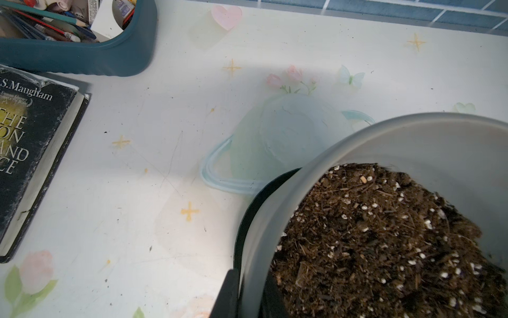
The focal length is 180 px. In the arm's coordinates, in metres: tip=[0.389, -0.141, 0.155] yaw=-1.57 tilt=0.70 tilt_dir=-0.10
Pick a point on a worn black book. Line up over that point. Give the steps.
Worn black book: at (43, 105)
Spot straight below the gripper: (248, 271)
Offset right in the image ≈ -0.258 m
Offset up in the image ≈ 0.160 m
Image right, in the arm's axes = (cos(yaw), sin(yaw)) = (cos(-1.57), sin(-1.57)) = (0.001, -1.000)
Image up, in the arm's axes = (-sin(yaw), cos(yaw)) = (1.000, 0.001)
Move = offset right * image right + offset up * image up = -0.258 * (0.001, -1.000) + 0.160 * (1.000, 0.001) = (0.160, 0.258) m
Target = tip + move = (0.389, -0.141) + (0.160, 0.258) = (0.549, 0.117) m
Length of the move = sqrt(0.160^2 + 0.258^2) = 0.304 m
Lined up already (within 0.02 m)? 0.304 >= 0.02, so no
